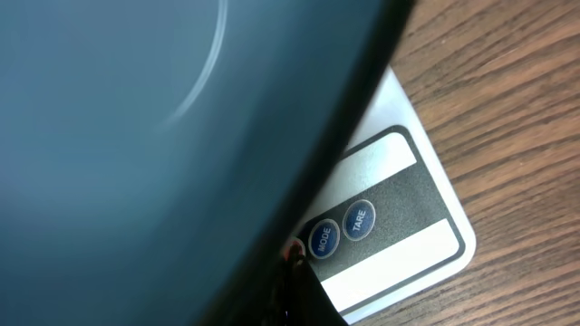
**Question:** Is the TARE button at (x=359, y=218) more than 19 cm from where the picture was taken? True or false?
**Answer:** false

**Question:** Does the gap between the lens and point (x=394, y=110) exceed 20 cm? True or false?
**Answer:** false

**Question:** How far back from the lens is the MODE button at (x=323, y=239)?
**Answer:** 11 cm.

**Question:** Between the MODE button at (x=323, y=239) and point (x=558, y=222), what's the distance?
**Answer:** roughly 10 cm

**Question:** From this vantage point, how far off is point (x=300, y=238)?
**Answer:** About 11 cm from the camera.

